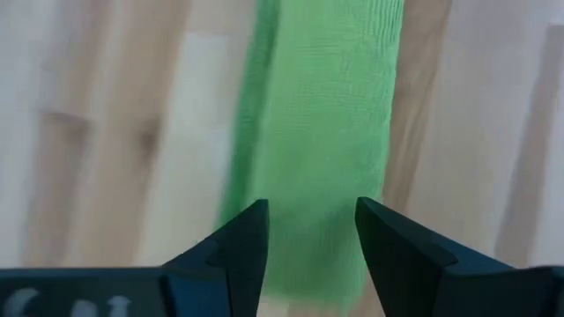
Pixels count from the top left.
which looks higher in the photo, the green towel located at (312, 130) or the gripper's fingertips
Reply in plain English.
In the photo, the green towel located at (312, 130) appears higher than the gripper's fingertips.
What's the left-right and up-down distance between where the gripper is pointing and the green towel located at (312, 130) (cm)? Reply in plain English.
0.3 centimetres to the right and 2.3 centimetres up to line up with the green towel.
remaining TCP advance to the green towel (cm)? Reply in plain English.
3.7 centimetres in the pointing direction.
